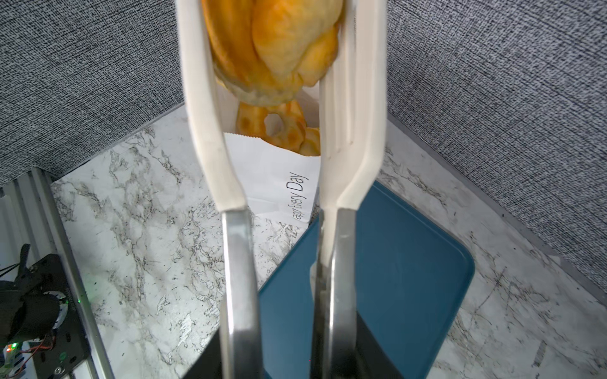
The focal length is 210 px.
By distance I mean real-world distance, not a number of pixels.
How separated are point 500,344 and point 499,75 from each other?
1.347ft

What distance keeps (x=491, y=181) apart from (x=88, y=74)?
2.845ft

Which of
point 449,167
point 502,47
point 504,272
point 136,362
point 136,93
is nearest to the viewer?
point 502,47

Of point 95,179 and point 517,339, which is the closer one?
point 517,339

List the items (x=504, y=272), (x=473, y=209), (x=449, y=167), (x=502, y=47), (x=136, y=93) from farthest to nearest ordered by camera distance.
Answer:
(x=136, y=93) > (x=449, y=167) > (x=473, y=209) > (x=504, y=272) > (x=502, y=47)

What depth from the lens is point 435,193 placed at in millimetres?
442

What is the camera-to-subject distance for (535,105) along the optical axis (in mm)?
332

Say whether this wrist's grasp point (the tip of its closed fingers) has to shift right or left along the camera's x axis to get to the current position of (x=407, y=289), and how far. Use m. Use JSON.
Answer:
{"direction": "right", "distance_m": 0.197}

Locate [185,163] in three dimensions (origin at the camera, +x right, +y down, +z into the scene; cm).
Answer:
(-24.8, -3.9, 48.4)

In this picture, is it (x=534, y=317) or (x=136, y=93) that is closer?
(x=534, y=317)

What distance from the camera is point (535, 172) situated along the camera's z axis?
0.376 metres

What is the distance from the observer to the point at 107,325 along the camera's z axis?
1.205ft

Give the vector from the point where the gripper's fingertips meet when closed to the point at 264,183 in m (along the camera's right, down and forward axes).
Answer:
(-0.036, -0.048, 0.169)

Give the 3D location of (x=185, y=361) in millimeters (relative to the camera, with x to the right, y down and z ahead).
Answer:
(-177, 274, 346)

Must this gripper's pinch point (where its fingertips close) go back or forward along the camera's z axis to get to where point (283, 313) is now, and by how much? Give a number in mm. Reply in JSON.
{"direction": "forward", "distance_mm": 269}

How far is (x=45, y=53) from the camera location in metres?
0.387

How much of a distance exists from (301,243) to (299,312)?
108mm

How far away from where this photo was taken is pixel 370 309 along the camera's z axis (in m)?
0.358

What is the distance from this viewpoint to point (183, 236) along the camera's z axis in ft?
1.385

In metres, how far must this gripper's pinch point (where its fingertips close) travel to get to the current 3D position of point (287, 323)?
0.315

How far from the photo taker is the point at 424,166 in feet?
1.531

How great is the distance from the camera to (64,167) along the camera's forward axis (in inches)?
20.70

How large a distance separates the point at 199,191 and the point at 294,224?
216 millimetres

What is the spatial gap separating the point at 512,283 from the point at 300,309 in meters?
0.379

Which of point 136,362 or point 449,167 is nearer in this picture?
point 136,362

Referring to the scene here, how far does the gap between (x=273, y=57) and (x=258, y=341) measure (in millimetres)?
84

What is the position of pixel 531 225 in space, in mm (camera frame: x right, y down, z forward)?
(471, 81, 421)
